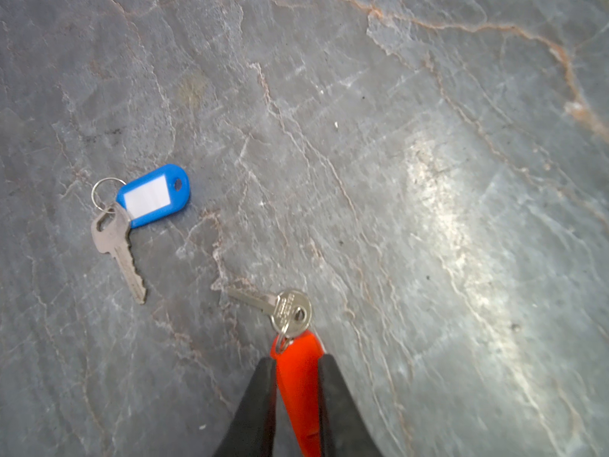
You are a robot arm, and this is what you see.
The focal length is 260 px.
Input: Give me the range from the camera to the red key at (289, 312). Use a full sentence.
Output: The estimated depth of the red key at (289, 312) from the camera is 109 mm.
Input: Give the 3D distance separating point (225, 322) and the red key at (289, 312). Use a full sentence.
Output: The actual distance between point (225, 322) and the red key at (289, 312) is close to 31 mm.
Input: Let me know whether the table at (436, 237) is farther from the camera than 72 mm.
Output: yep
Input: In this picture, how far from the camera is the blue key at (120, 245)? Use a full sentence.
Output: In this image, the depth of the blue key at (120, 245) is roughly 127 mm.
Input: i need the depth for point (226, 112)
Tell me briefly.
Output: Judging by eye, point (226, 112) is 135 mm from the camera.
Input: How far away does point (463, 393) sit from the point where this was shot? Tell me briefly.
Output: The scene depth at point (463, 393) is 97 mm.
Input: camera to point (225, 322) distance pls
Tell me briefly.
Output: Point (225, 322) lies at roughly 115 mm from the camera.
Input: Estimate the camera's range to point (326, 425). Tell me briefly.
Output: Judging by eye, point (326, 425) is 72 mm from the camera.
